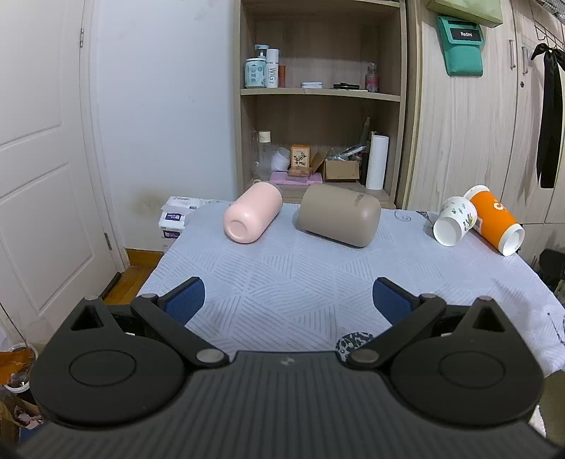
<question>Depth of the surface at x=149, y=181 minus depth of the white floral paper cup at x=455, y=221? Not visible? Then just say "N/A".</question>
<answer>about 84.5 cm</answer>
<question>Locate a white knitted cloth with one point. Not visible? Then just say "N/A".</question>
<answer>N/A</answer>
<question>Find the distance between the surface at x=264, y=67 and the camera.</question>
<answer>about 66.3 cm</answer>
<question>How far is the surface at x=298, y=258 located from the surface at x=409, y=71?</question>
<answer>about 62.7 cm</answer>
<question>Point to a pink cup, then give the depth in cm. Not visible? Then just say "N/A".</question>
<answer>x=253, y=214, 35.2 cm</answer>
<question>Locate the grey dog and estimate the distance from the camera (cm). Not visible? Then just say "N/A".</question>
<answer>N/A</answer>
